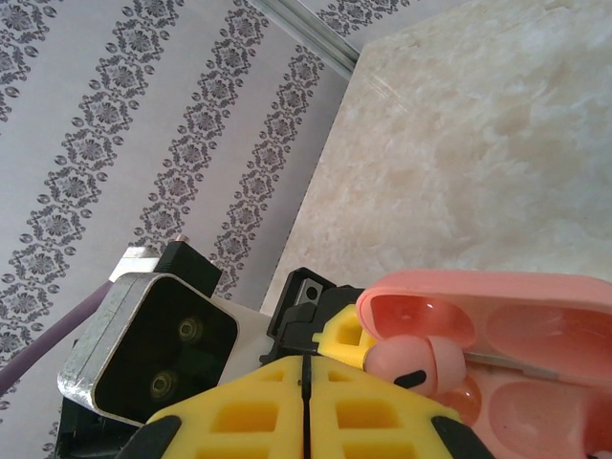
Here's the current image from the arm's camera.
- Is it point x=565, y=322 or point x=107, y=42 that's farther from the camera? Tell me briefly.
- Point x=107, y=42.
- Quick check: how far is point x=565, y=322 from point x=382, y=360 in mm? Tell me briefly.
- About 42mm.
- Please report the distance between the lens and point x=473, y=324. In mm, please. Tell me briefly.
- Depth: 81mm.
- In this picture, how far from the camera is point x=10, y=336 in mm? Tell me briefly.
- 528mm from the camera.
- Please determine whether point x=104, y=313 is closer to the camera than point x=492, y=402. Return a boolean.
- false
